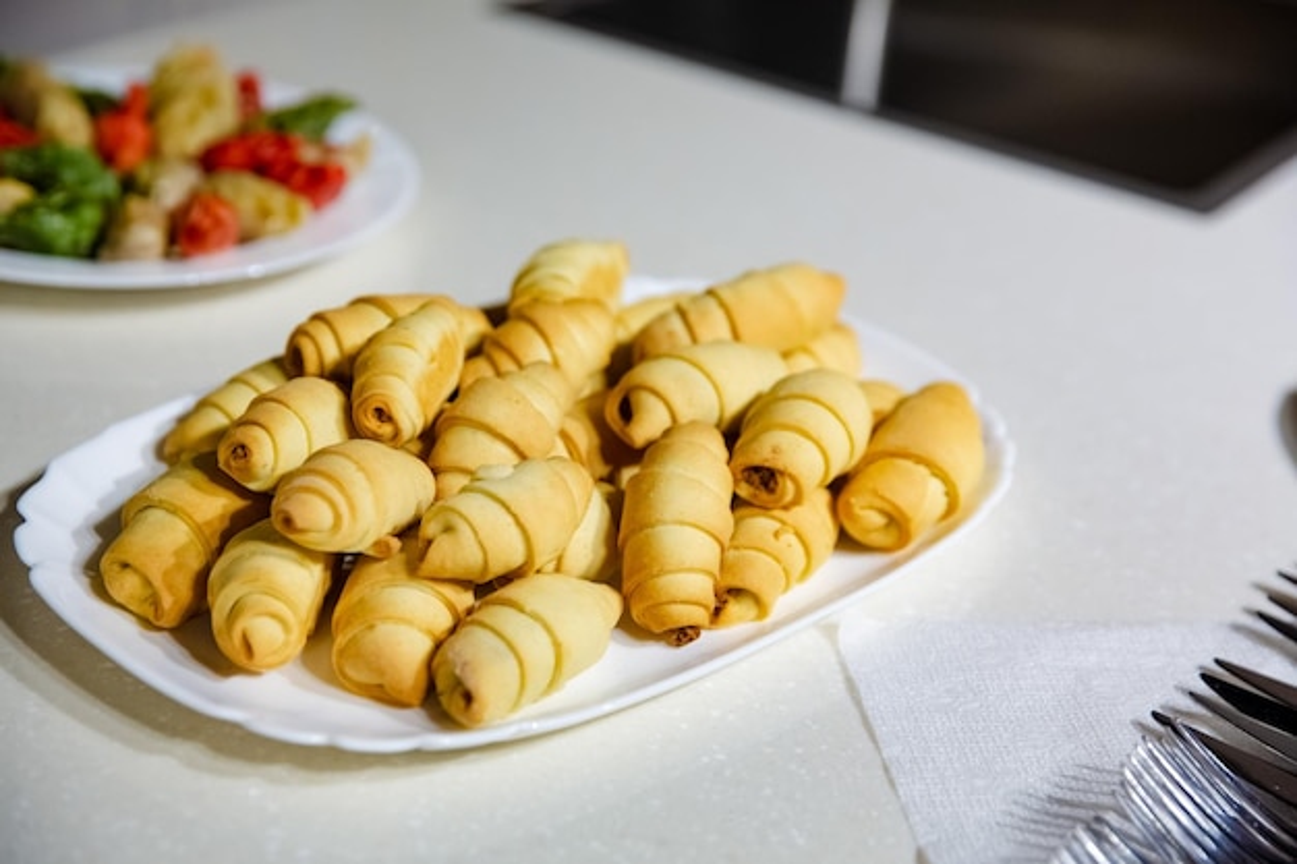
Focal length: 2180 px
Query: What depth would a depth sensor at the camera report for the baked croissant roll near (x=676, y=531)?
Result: 73.5 cm
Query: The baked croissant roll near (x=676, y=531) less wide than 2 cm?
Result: no
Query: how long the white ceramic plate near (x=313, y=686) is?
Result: 31.6 cm
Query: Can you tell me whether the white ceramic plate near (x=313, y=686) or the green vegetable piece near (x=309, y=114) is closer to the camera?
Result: the white ceramic plate
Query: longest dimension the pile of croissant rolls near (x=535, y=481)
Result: 30.4 cm
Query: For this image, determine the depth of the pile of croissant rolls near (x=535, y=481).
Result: 72.8 cm
